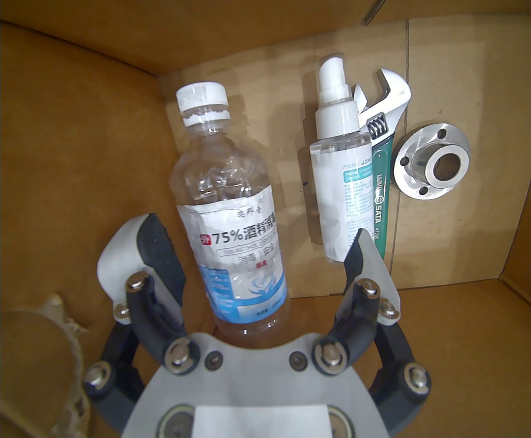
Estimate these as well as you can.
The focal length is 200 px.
Before the grasp: does the metal flange at column 432, row 160 fit within a 1.2 inches grip aperture? True or false?
Answer: False
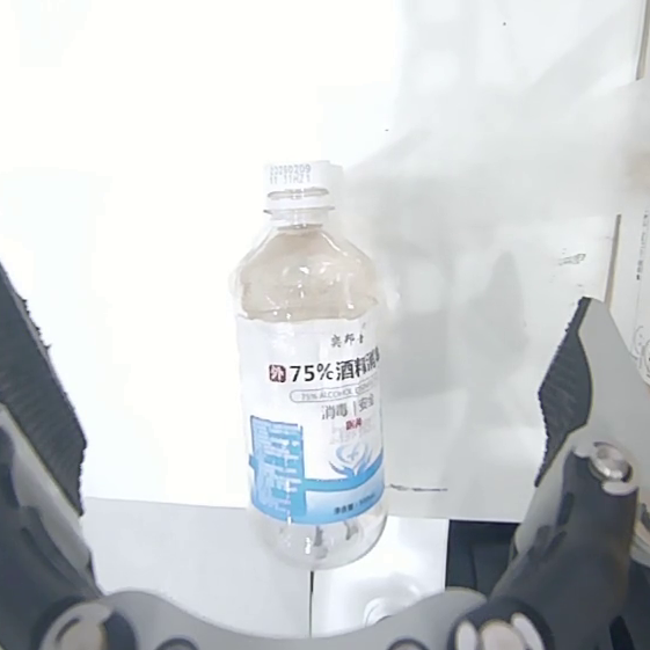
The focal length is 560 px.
Before the grasp: does the white label at column 311, row 379 fit within a 4.6 inches grip aperture? True or false?
Answer: True
